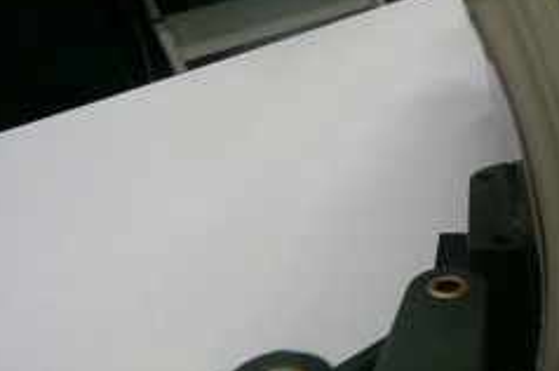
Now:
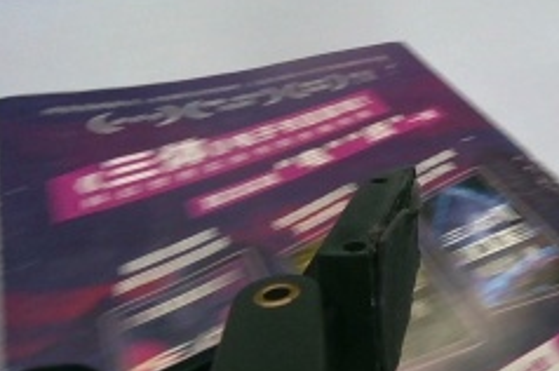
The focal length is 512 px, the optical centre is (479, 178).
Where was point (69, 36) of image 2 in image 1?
[213, 99]
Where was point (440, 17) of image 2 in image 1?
hidden
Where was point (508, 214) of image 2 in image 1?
out of view
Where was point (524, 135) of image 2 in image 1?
out of view
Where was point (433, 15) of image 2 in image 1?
hidden
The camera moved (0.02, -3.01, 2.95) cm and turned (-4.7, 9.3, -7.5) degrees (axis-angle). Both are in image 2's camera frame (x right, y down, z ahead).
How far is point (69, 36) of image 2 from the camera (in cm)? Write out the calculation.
Match in image 1: (213, 99)
Lens distortion: small
Without the rotation = (213, 99) rotated by (4.7, -9.3, 7.5) degrees = (108, 0)
Shift in x = 108 - 69 = 39 px
Pixels from centre = 108 - 479 = -371 px
Depth = (focal length * move right - pixels from centre * move ahead) / shift = (512 * 0.02 - (-371) * 2.95) / 39 = (10.24 - (-1094.45)) / 39 = 1104.69 / 39 = 28.3 cm
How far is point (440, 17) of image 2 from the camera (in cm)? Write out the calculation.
Match in image 1: hidden, so can't triangulate
Estimated depth ~ 35.2 cm
